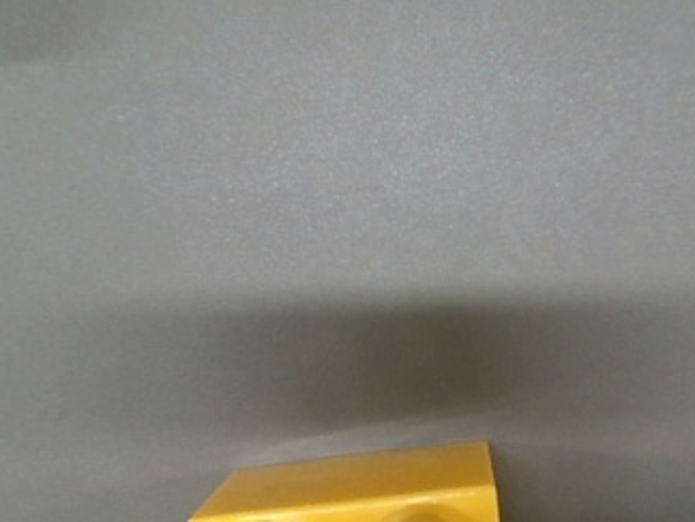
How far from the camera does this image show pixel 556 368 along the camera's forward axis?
19.3 cm

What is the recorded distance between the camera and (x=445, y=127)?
0.194m

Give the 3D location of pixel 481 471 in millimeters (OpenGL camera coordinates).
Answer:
(29, -45, -173)

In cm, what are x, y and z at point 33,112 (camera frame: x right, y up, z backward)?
(-7.3, 3.5, -20.5)

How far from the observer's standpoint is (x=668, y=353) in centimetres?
19.0

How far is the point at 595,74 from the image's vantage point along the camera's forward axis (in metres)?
0.190

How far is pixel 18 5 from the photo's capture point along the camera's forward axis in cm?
20.4

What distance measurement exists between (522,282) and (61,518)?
12.6 centimetres

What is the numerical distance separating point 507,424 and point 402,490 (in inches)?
1.53

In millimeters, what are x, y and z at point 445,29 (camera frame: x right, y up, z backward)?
(23, 53, -193)

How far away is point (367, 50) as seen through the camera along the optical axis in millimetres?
196

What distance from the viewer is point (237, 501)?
17.6cm

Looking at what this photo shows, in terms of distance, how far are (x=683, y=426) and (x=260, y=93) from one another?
0.417ft

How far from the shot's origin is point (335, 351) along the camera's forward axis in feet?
0.652

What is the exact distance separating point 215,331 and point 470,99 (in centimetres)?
8.1

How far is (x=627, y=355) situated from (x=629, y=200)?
0.036 m

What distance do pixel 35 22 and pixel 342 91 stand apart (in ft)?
0.242

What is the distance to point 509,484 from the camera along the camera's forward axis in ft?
0.640
